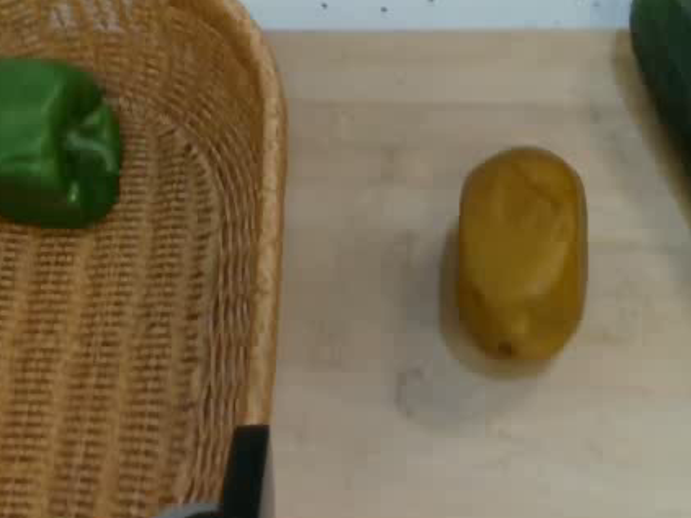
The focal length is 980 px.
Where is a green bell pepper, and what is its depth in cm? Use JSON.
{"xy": [22, 141], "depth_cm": 43.6}
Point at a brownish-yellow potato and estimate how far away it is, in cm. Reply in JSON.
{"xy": [521, 250], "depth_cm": 38.0}
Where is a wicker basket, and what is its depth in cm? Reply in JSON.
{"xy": [265, 200], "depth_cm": 38.3}
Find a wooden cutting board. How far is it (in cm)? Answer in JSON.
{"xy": [432, 427], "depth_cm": 41.2}
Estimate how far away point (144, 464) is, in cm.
42.4
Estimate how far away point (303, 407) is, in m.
0.427
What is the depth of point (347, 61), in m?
0.510
